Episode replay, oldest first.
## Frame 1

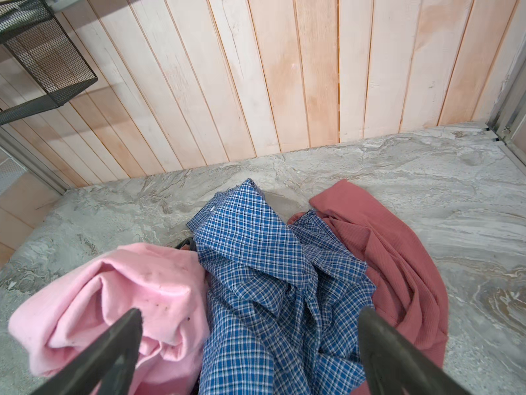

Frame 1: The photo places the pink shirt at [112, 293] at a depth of 16.2 cm.
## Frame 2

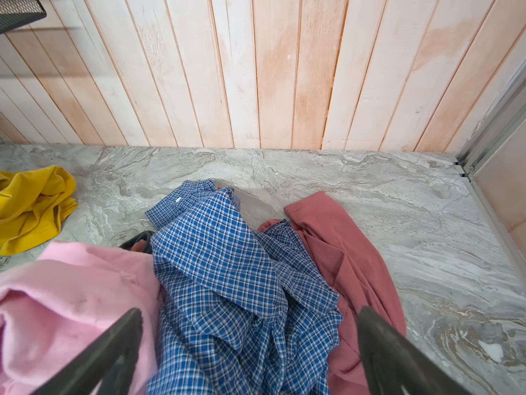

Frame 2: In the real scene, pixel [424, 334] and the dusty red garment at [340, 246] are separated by 12.7 cm, point to point.
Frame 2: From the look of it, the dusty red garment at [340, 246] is 30.1 cm from the camera.
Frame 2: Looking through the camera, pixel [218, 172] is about 44.9 cm away.
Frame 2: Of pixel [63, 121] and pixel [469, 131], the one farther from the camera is pixel [63, 121].
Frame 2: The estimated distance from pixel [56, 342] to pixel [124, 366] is 10.5 cm.
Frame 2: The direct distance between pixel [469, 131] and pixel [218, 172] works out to 48.5 cm.
